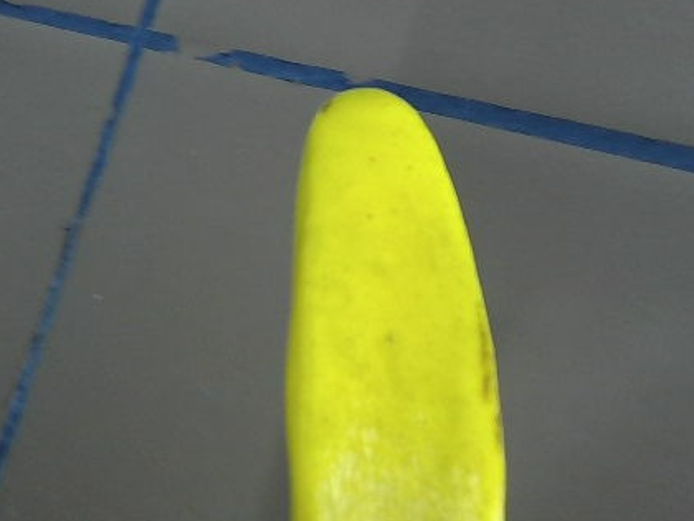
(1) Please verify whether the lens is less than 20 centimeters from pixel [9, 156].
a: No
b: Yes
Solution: a
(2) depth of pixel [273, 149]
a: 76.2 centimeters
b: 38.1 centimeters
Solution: b
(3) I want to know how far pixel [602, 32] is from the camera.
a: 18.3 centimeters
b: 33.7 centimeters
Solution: b
